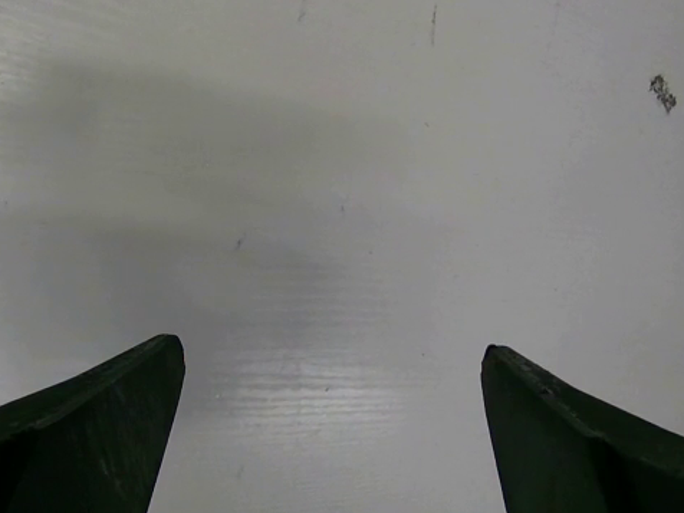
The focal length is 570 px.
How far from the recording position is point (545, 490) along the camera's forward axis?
0.318 ft

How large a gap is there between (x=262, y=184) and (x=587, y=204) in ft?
0.661

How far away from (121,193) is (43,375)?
0.250 ft

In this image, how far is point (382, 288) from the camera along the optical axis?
278 millimetres

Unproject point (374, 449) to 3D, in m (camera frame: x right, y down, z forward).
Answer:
(0.017, 0.103, 0.296)

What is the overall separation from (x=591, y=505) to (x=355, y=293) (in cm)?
19.7

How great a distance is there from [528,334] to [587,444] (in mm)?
264

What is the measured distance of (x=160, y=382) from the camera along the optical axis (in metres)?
0.134

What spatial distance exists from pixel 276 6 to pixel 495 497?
0.307 m

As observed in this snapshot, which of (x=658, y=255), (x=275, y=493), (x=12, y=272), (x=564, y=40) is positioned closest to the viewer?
(x=12, y=272)

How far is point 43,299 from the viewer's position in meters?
0.210

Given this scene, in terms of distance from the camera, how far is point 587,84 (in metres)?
0.314

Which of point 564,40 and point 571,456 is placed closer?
point 571,456

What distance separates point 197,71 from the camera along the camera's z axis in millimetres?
220

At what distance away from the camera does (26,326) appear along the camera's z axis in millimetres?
210

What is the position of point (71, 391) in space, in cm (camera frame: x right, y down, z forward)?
(-4.9, 2.5, 10.2)

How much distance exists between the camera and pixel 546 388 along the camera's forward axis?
0.105 metres

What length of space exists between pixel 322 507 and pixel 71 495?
221 mm

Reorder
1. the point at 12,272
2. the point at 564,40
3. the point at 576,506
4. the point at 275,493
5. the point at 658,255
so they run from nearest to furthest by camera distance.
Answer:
the point at 576,506, the point at 12,272, the point at 275,493, the point at 564,40, the point at 658,255

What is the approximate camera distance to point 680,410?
429mm

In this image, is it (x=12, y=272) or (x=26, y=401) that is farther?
(x=12, y=272)

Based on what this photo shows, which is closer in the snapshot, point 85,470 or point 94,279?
point 85,470

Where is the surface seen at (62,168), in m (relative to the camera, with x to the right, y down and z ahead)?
(-0.100, -0.031, 0.205)
